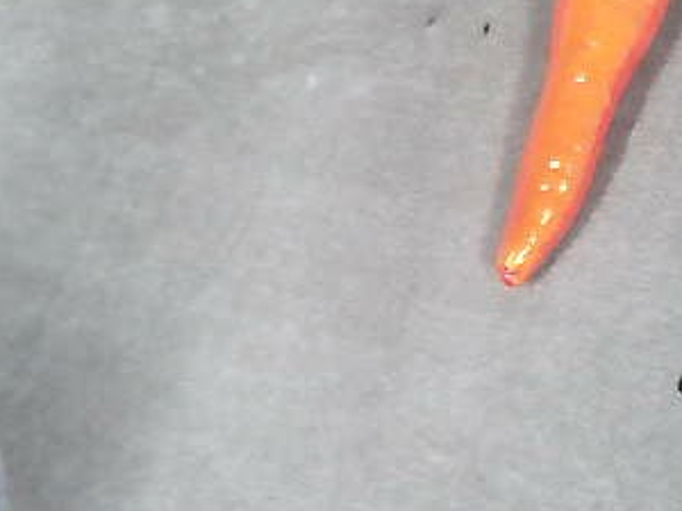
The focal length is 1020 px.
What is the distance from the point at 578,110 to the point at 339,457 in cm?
15.2

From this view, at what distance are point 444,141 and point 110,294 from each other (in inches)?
5.90

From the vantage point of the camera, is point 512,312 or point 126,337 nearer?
point 512,312

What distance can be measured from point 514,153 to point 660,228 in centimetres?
6.3

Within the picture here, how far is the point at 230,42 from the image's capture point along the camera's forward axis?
0.452 meters

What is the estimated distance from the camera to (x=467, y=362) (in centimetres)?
37.1

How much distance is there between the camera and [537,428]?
0.355 m

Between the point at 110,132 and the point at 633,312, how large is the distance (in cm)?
23.6

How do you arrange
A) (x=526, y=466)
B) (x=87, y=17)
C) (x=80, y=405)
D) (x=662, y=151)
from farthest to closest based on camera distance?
(x=87, y=17) > (x=80, y=405) > (x=662, y=151) > (x=526, y=466)

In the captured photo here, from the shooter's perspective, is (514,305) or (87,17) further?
(87,17)

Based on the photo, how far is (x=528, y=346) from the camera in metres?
0.366

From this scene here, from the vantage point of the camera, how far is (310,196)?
0.413 metres

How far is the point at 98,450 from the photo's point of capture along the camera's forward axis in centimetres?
40.1

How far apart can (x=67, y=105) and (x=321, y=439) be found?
20.0cm

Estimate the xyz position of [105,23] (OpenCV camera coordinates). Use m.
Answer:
(-0.108, -0.107, 0.476)

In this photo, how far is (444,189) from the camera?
398 millimetres

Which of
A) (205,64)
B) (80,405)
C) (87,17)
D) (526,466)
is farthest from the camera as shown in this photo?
(87,17)

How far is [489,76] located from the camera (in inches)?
16.12

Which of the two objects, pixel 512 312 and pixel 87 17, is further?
pixel 87 17

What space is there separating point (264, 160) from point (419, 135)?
65 mm

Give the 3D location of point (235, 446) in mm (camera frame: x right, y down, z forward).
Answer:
(-40, 72, 385)

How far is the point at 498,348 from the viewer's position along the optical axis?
1.211ft

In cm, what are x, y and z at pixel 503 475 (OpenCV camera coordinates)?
(5.6, 7.7, 35.2)
